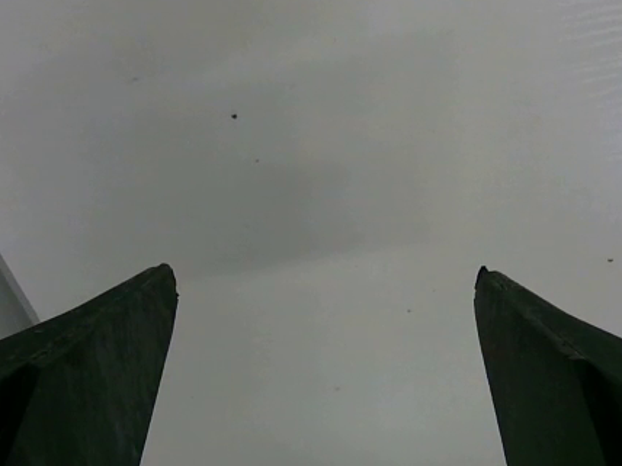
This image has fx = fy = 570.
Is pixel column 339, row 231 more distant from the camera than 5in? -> Yep
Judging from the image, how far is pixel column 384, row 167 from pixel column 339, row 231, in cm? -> 4.2cm
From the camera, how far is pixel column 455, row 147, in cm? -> 25.8cm
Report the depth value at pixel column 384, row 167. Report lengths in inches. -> 10.6in
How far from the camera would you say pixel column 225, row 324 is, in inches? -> 13.2in
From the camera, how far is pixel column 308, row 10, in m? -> 0.242m
